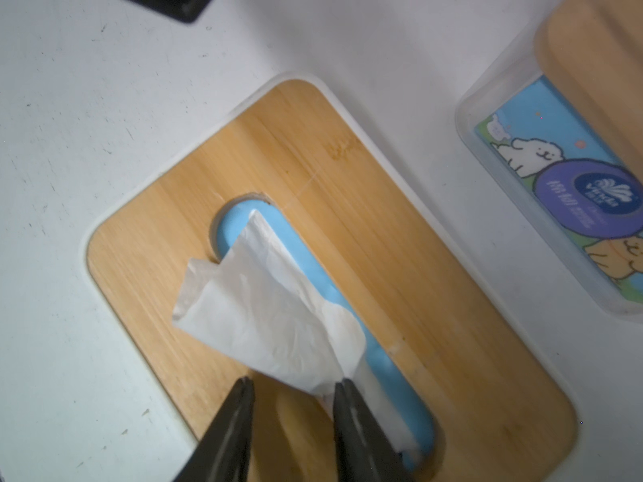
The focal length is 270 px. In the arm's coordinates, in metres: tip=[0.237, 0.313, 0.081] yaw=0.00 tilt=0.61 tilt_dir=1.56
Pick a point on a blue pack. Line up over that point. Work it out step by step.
Blue pack: pixel (231, 227)
Spot straight below the gripper: (290, 393)
Offset right in the image ≈ -0.025 m
Offset up in the image ≈ 0.057 m
Image right, in the arm's axes = (cos(yaw), sin(yaw)) = (cos(0.00), sin(0.00)) = (1.000, 0.000)
Image up, in the arm's axes = (-sin(yaw), cos(yaw)) = (0.000, 1.000)
Move = offset right × image right + offset up × image up = -0.025 × (1.000, 0.000) + 0.057 × (0.000, 1.000) = (-0.025, 0.057) m
Target = tip + move = (0.237, 0.313) + (-0.025, 0.057) = (0.212, 0.370) m
Distance to move = √((-0.025)² + 0.057²) = 0.062 m
Lined up before the move (within 0.02 m)? 0.062 ≥ 0.02, so no
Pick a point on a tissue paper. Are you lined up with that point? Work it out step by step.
Tissue paper: pixel (269, 317)
Spot straight below the gripper: (290, 393)
Offset right in the image ≈ -0.008 m
Offset up in the image ≈ 0.026 m
Image right, in the arm's axes = (cos(yaw), sin(yaw)) = (cos(0.00), sin(0.00)) = (1.000, 0.000)
Image up, in the arm's axes = (-sin(yaw), cos(yaw)) = (0.000, 1.000)
Move = offset right × image right + offset up × image up = -0.008 × (1.000, 0.000) + 0.026 × (0.000, 1.000) = (-0.008, 0.026) m
Target = tip + move = (0.237, 0.313) + (-0.008, 0.026) = (0.229, 0.339) m
Distance to move = √((-0.008)² + 0.026²) = 0.027 m
Lined up (within 0.02 m)? 0.027 ≥ 0.02, so no
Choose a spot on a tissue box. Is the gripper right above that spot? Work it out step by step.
Tissue box: pixel (319, 158)
Spot straight below the gripper: (290, 393)
Offset right in the image ≈ 0.011 m
Offset up in the image ≈ 0.083 m
Image right, in the arm's axes = (cos(yaw), sin(yaw)) = (cos(0.00), sin(0.00)) = (1.000, 0.000)
Image up, in the arm's axes = (-sin(yaw), cos(yaw)) = (0.000, 1.000)
Move = offset right × image right + offset up × image up = 0.011 × (1.000, 0.000) + 0.083 × (0.000, 1.000) = (0.011, 0.083) m
Target = tip + move = (0.237, 0.313) + (0.011, 0.083) = (0.248, 0.396) m
Distance to move = √(0.011² + 0.083²) = 0.084 m
Lined up (within 0.02 m)? 0.084 ≥ 0.02, so no
